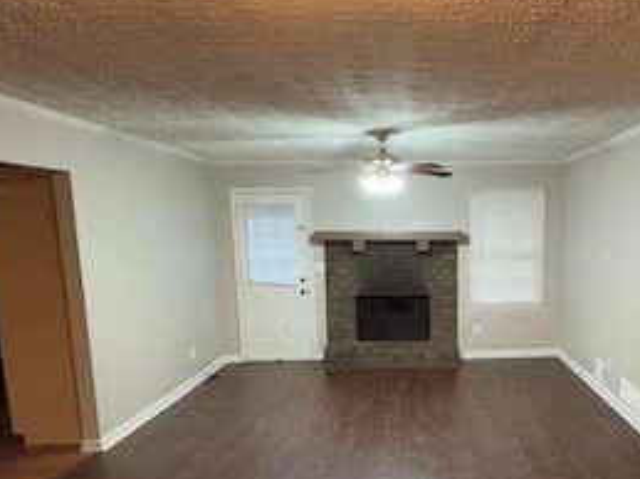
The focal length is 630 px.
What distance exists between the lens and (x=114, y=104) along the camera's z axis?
431 cm

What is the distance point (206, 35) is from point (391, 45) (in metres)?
0.70

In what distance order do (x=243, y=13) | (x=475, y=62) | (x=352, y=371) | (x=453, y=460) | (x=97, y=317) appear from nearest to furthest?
1. (x=243, y=13)
2. (x=475, y=62)
3. (x=453, y=460)
4. (x=97, y=317)
5. (x=352, y=371)

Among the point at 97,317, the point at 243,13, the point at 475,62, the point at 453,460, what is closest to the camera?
the point at 243,13

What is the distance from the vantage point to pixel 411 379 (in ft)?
21.3

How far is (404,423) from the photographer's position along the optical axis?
500 cm

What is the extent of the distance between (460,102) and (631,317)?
2.43m

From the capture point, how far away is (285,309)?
24.9 feet

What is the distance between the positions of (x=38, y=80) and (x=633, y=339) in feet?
14.2

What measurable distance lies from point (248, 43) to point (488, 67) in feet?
3.48

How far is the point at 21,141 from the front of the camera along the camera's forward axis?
434 cm

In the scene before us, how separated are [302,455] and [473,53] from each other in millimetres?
2999

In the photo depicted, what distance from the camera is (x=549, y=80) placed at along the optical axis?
3196mm

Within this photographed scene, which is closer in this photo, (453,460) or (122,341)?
(453,460)

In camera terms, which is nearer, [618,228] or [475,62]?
[475,62]

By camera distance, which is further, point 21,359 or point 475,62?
point 21,359

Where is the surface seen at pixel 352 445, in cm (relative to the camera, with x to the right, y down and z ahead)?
(25, 156, 457)

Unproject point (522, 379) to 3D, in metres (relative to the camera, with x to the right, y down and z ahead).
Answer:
(2.12, 1.45, 6.12)

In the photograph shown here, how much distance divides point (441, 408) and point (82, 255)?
119 inches

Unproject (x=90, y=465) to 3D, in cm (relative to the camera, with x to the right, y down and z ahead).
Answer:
(-156, 163, 461)

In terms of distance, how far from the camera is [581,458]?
3.94m

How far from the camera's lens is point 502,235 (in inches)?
281

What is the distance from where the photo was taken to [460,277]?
7.15 metres
